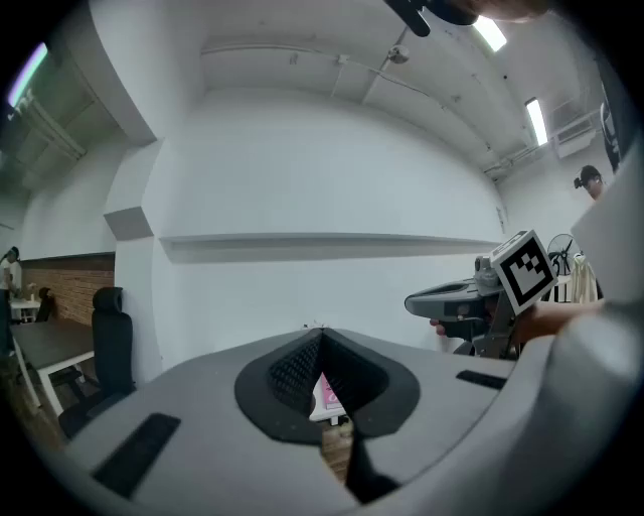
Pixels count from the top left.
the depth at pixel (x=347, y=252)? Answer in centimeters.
About 106.4 centimeters.
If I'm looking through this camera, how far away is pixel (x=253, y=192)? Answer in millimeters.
Estimated at 815 millimeters.
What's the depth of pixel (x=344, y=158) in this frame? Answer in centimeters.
Pixel (x=344, y=158) sits about 99.4 centimeters away.
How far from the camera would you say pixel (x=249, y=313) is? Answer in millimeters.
866 millimeters.
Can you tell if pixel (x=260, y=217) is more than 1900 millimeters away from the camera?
no
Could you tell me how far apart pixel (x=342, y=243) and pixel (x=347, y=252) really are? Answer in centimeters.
Roughly 7.4 centimeters.
